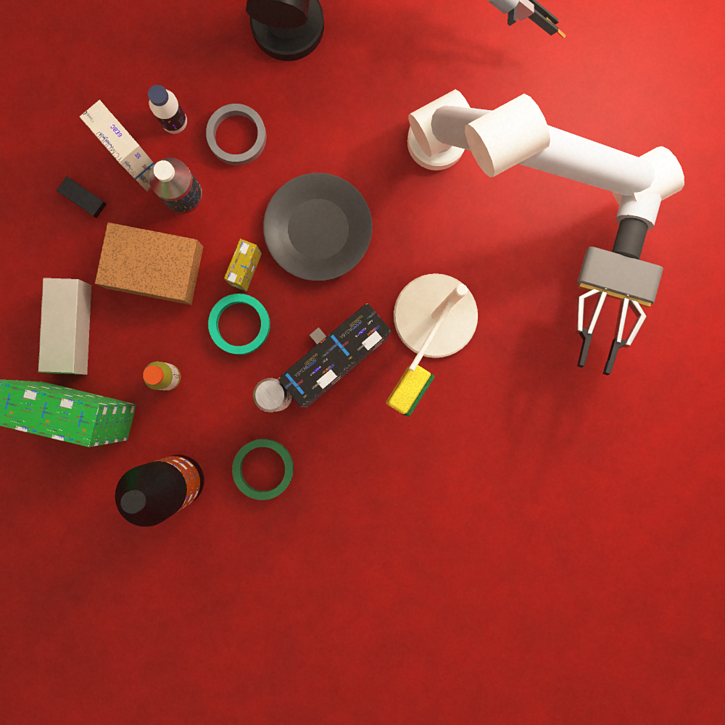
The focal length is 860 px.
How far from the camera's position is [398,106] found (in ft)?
4.90

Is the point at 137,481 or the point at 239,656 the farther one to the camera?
the point at 239,656

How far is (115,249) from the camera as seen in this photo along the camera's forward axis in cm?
141.0

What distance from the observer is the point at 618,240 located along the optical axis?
132.0 cm

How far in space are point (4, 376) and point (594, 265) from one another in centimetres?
99.1

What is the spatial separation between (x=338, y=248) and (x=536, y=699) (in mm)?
838

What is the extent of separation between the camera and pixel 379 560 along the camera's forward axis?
4.781ft

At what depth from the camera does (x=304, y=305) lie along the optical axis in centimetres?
147.4

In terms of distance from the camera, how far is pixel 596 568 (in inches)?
57.57

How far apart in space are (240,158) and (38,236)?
37.3 cm

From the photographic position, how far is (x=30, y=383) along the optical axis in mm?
1340

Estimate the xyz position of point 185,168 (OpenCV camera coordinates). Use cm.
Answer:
(-28.1, -30.9, 136.7)

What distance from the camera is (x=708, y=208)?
1.49 metres

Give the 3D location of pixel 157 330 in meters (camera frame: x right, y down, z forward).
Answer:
(-0.351, -0.054, 1.469)

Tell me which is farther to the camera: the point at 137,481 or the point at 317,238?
the point at 317,238

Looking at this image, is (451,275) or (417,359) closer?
(417,359)

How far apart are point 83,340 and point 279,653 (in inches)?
24.47

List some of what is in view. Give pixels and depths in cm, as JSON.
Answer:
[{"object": "block", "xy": [81, 197], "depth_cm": 145.7}, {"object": "can", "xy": [271, 395], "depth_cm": 133.3}]
